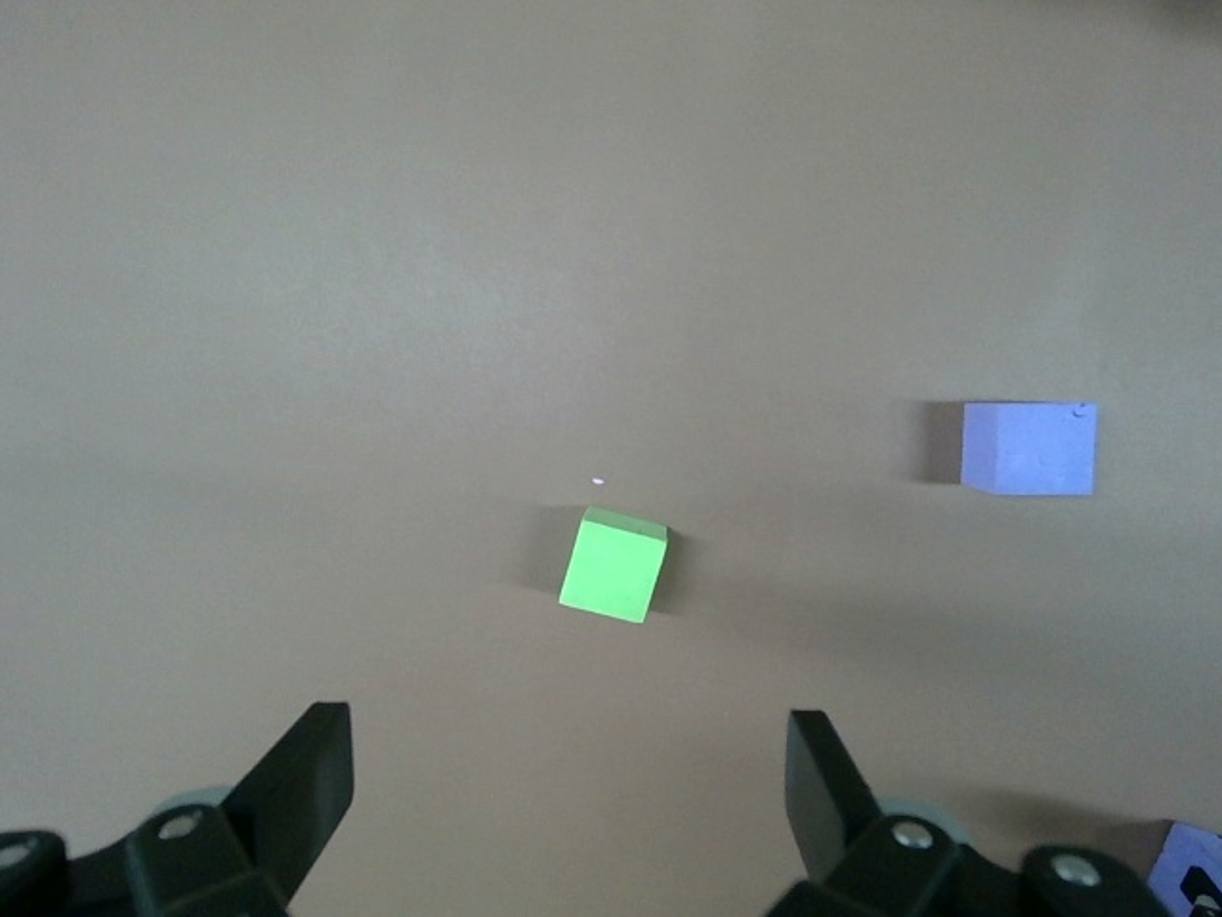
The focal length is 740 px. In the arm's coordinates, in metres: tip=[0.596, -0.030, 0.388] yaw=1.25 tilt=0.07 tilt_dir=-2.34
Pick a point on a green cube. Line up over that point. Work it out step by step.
Green cube: at (621, 549)
Where the gripper would land: (633, 526)
Error right in the picture ≈ -0.008 m
Error up in the picture ≈ -0.013 m
Picture right, in the arm's axes = (cos(yaw), sin(yaw)) = (cos(1.25), sin(1.25)) = (0.315, 0.949)
Picture up, in the arm's axes = (-sin(yaw), cos(yaw)) = (-0.949, 0.315)
Move = error right × picture right + error up × picture up = -0.008 × (0.315, 0.949) + (-0.013) × (-0.949, 0.315) = (0.010, -0.012) m
New position = tip + move = (0.596, -0.030) + (0.010, -0.012) = (0.606, -0.042) m
Distance to move = √(0.010² + (-0.012)²) = 0.016 m
Lined up already (within 0.02 m)? 0.016 < 0.02, so yes
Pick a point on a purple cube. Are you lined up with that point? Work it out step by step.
Purple cube: at (1024, 449)
Where the gripper would land: (633, 526)
Error right in the picture ≈ 0.255 m
Error up in the picture ≈ 0.048 m
Picture right, in the arm's axes = (cos(yaw), sin(yaw)) = (cos(1.25), sin(1.25)) = (0.315, 0.949)
Picture up, in the arm's axes = (-sin(yaw), cos(yaw)) = (-0.949, 0.315)
Move = error right × picture right + error up × picture up = 0.255 × (0.315, 0.949) + 0.048 × (-0.949, 0.315) = (0.035, 0.257) m
New position = tip + move = (0.596, -0.030) + (0.035, 0.257) = (0.631, 0.227) m
Distance to move = √(0.035² + 0.257²) = 0.259 m
Lined up (within 0.02 m)? 0.259 ≥ 0.02, so no
